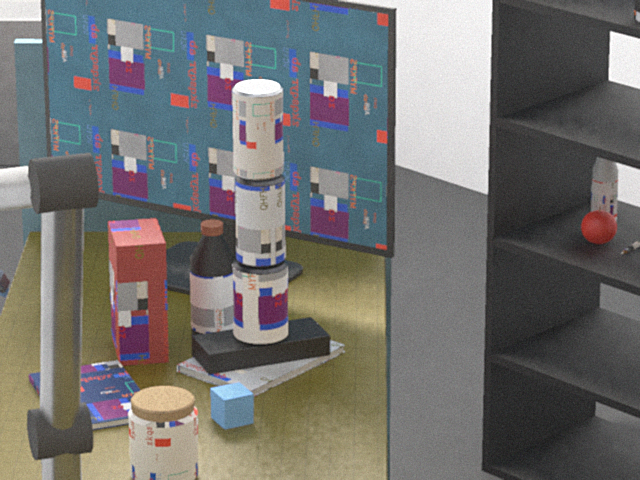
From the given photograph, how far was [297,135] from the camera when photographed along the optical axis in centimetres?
371.9

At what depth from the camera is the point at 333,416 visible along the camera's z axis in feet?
11.21

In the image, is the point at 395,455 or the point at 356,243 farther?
the point at 395,455

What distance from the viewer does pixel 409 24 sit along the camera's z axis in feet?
20.24

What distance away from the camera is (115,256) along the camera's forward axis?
3523 mm

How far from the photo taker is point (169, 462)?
320.0 cm

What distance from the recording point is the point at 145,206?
12.784 ft

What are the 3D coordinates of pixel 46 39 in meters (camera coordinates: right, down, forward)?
(-0.407, -0.298, 3.889)

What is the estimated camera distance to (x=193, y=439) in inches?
126.50

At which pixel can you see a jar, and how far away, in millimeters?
(163, 434), 3185 millimeters

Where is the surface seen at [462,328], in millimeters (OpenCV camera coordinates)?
(294, 182, 5382)

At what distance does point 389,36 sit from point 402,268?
2.13 metres

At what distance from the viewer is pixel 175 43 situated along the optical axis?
3.77m

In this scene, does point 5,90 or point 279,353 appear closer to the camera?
point 279,353

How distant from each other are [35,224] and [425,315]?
61.37 inches

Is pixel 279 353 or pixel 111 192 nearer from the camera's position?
pixel 279 353

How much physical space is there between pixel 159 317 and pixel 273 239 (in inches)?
7.92

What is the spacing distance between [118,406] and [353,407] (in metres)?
0.31
